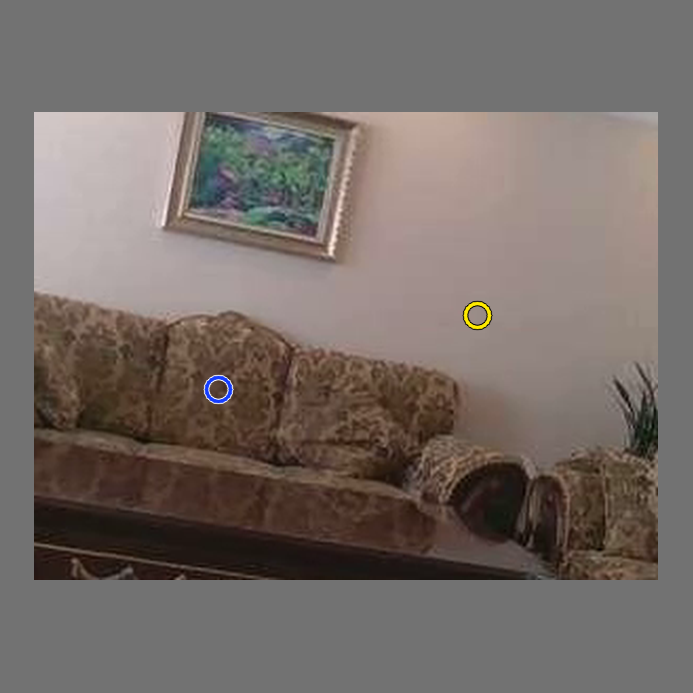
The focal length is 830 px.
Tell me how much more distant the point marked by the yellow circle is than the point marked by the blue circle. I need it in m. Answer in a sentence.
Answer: It's 0.52 m farther away.
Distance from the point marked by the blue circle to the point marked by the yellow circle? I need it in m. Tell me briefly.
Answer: Best guess: 1.31 m.
